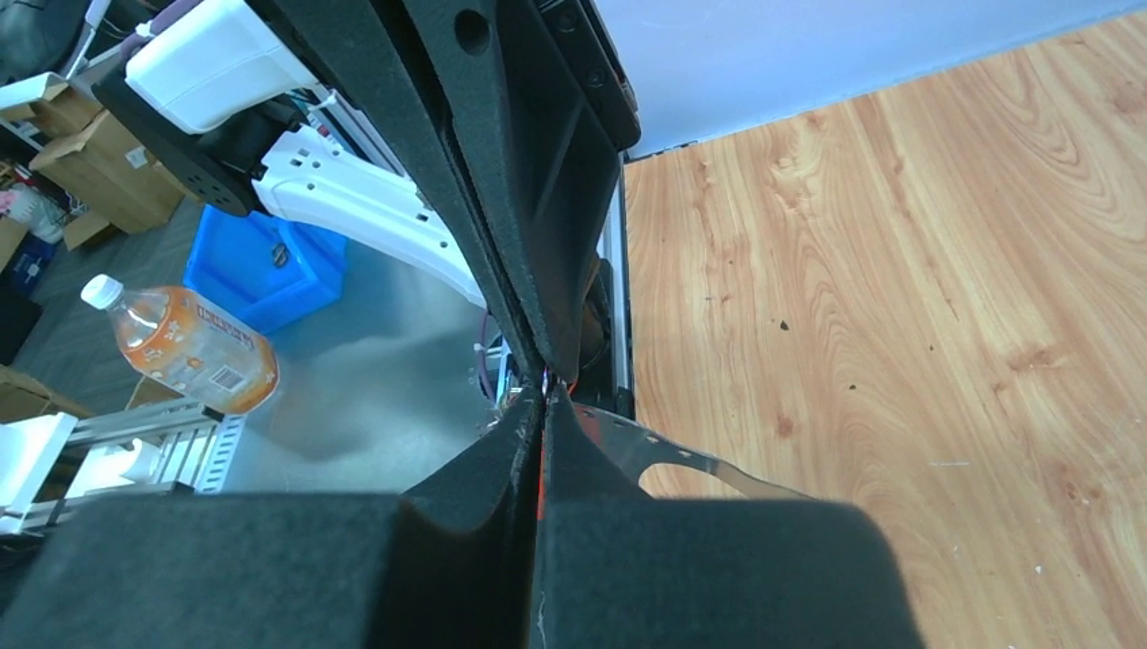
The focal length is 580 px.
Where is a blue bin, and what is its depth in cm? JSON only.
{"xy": [264, 262], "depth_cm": 80.4}
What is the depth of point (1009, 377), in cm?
39.2
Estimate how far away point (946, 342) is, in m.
0.422
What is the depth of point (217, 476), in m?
0.642
